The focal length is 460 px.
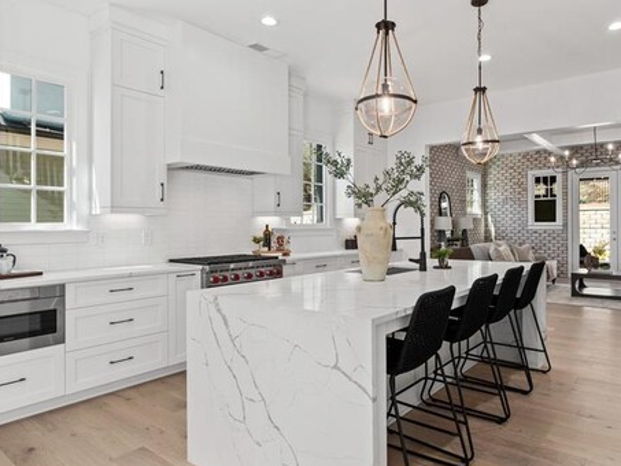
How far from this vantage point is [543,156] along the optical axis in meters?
9.40

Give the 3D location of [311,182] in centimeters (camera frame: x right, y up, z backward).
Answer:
(4, 68, -616)

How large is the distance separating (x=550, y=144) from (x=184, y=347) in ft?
23.6

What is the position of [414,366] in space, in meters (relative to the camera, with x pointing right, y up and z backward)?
(0.47, -0.60, -2.02)

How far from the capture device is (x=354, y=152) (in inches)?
249

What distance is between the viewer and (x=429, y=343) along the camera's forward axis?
2.04 metres

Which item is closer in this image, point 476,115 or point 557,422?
point 557,422

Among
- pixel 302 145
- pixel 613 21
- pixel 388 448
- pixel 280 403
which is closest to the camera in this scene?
pixel 280 403

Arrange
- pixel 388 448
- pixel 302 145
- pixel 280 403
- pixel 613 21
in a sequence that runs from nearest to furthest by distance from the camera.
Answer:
pixel 280 403 → pixel 388 448 → pixel 613 21 → pixel 302 145

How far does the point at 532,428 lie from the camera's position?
2632mm

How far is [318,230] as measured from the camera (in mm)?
6090

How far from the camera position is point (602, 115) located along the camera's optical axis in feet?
16.5

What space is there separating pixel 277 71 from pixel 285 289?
3195mm

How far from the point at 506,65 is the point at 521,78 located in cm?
58

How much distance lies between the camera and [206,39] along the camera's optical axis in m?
4.27

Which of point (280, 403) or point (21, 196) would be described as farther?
point (21, 196)

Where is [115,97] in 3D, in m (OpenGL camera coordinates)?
(-1.55, 1.09, -3.84)

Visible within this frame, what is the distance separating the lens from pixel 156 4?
3788 millimetres

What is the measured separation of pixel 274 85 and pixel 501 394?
3.68 m

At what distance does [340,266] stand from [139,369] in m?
2.63

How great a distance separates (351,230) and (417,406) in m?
3.79

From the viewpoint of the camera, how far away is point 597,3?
344 centimetres

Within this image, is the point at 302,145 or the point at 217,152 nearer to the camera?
the point at 217,152
